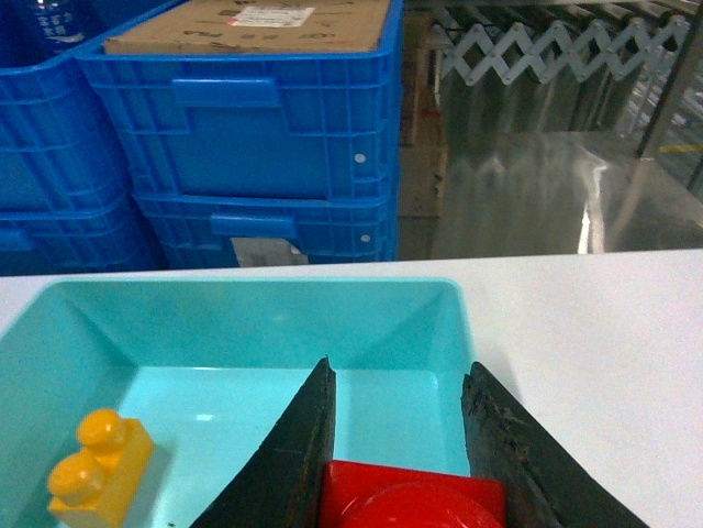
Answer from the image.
Camera-wise, pixel column 464, row 39 or pixel column 53, row 507, which is closer?
a. pixel column 53, row 507
b. pixel column 464, row 39

a

I want to know how far pixel column 382, row 378 is from pixel column 464, row 39.
a. 90.7 in
b. 46.0 in

b

Is the camera closer to pixel column 372, row 108 than to pixel column 41, row 220?
a. No
b. Yes

b

For this photo, is pixel column 558, row 388 or pixel column 194, row 218 closer to the camera?
a. pixel column 194, row 218
b. pixel column 558, row 388

b

